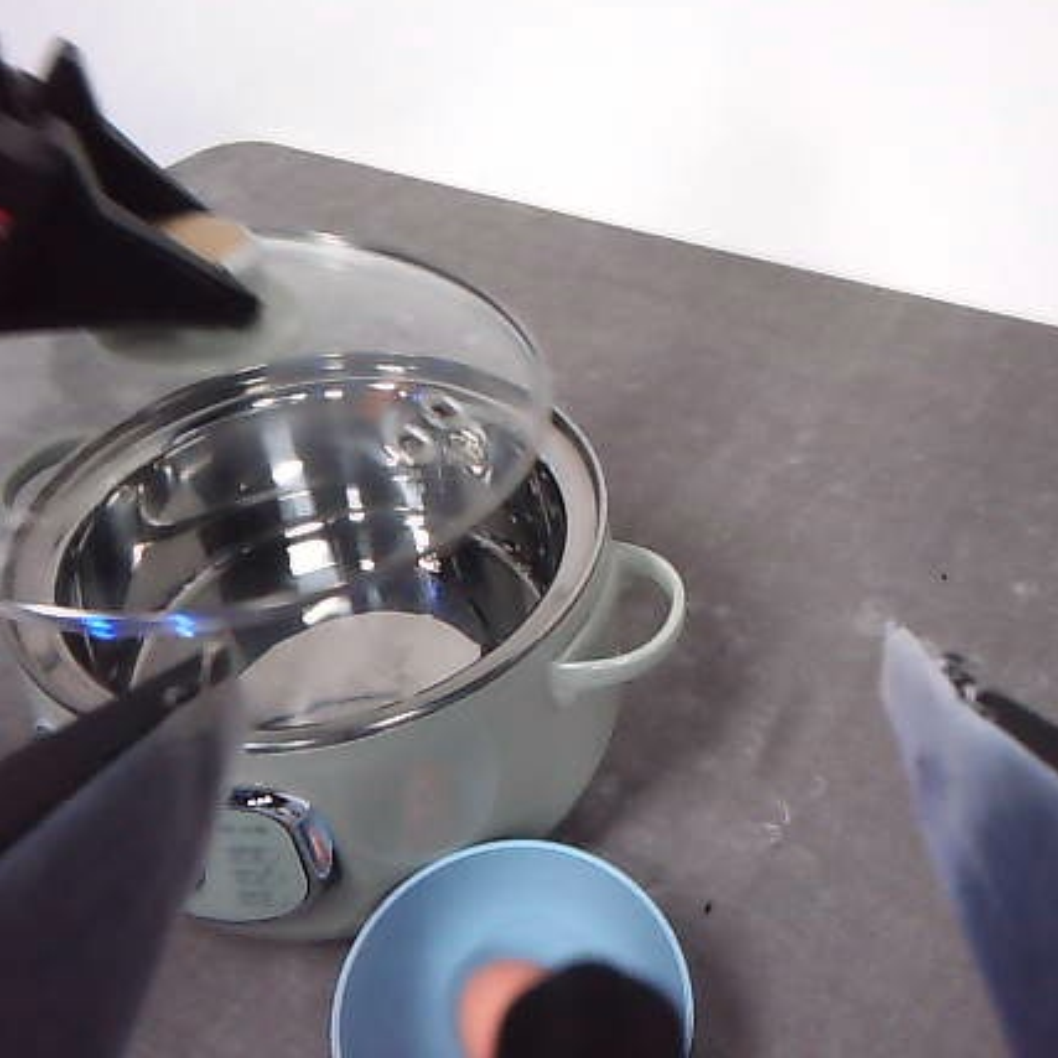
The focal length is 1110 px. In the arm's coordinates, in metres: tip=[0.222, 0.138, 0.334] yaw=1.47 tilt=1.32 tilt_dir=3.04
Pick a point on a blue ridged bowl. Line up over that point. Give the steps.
Blue ridged bowl: at (516, 945)
Spot straight below the gripper: below the picture
Error right in the picture ≈ -0.015 m
Error up in the picture ≈ 0.146 m
Picture right, in the arm's axes = (cos(yaw), sin(yaw)) = (cos(1.47), sin(1.47)) = (0.101, 0.995)
Picture up, in the arm's axes = (-sin(yaw), cos(yaw)) = (-0.995, 0.101)
Move = error right × picture right + error up × picture up = -0.015 × (0.101, 0.995) + 0.146 × (-0.995, 0.101) = (-0.147, 0.000) m
Goal = tip + move = (0.222, 0.138) + (-0.147, 0.000) = (0.075, 0.138) m
Length of the move = √((-0.147)² + 0.000²) = 0.147 m
Lined up to begin with (within 0.02 m)? 0.147 ≥ 0.02, so no
